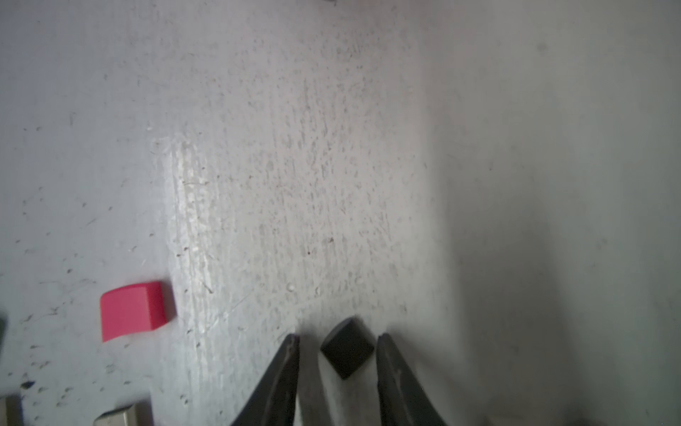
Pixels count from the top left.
Question: need to line up on the cover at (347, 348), how much each way
Answer: right by 0.3 cm, down by 0.1 cm

Question: How far away from the viewer does the cover sit?
Answer: 9.5 cm

